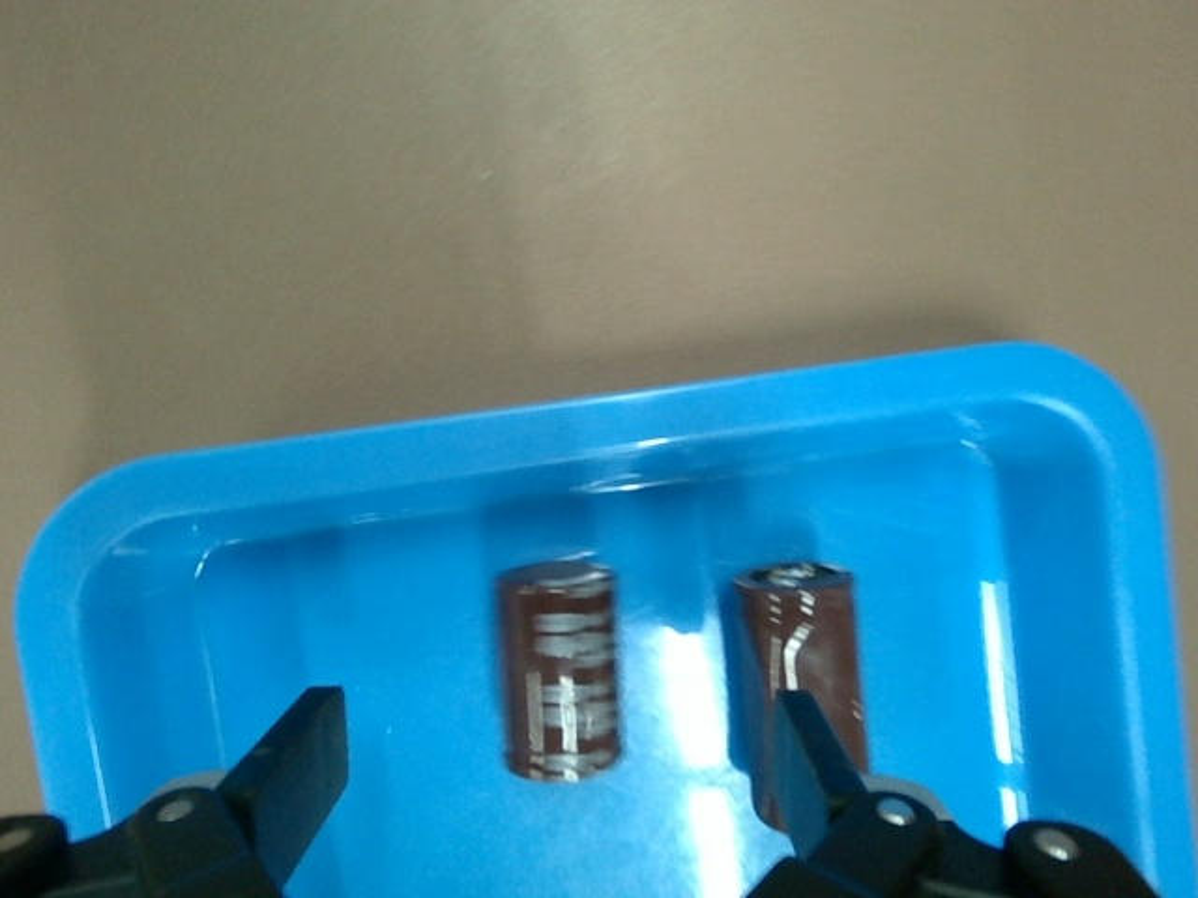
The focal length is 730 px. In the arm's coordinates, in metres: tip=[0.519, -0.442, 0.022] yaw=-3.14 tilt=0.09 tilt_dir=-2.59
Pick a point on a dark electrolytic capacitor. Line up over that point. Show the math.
Dark electrolytic capacitor: pixel (555, 603)
Spot straight below the gripper: (559, 731)
Gap right in the image ≈ -0.001 m
Gap up in the image ≈ 0.029 m
Image right, in the arm's axes = (cos(yaw), sin(yaw)) = (cos(-3.14), sin(-3.14)) = (-1.000, -0.002)
Image up, in the arm's axes = (-sin(yaw), cos(yaw)) = (0.002, -1.000)
Move = gap right · image right + gap up · image up = -0.001 · (-1.000, -0.002) + 0.029 · (0.002, -1.000) = (0.001, -0.029) m
Target = tip + move = (0.519, -0.442) + (0.001, -0.029) = (0.520, -0.471) m
Length of the move = √(0.001² + (-0.029)²) = 0.029 m
Lined up already (within 0.02 m)? 0.029 ≥ 0.02, so no
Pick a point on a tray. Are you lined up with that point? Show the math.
Tray: pixel (979, 481)
Spot straight below the gripper: (559, 731)
Gap right in the image ≈ 0.116 m
Gap up in the image ≈ 0.052 m
Image right, in the arm's axes = (cos(yaw), sin(yaw)) = (cos(-3.14), sin(-3.14)) = (-1.000, -0.002)
Image up, in the arm's axes = (-sin(yaw), cos(yaw)) = (0.002, -1.000)
Move = gap right · image right + gap up · image up = 0.116 · (-1.000, -0.002) + 0.052 · (0.002, -1.000) = (-0.116, -0.052) m
Target = tip + move = (0.519, -0.442) + (-0.116, -0.052) = (0.403, -0.494) m
Length of the move = √((-0.116)² + (-0.052)²) = 0.127 m
Lined up (within 0.02 m)? 0.127 ≥ 0.02, so no
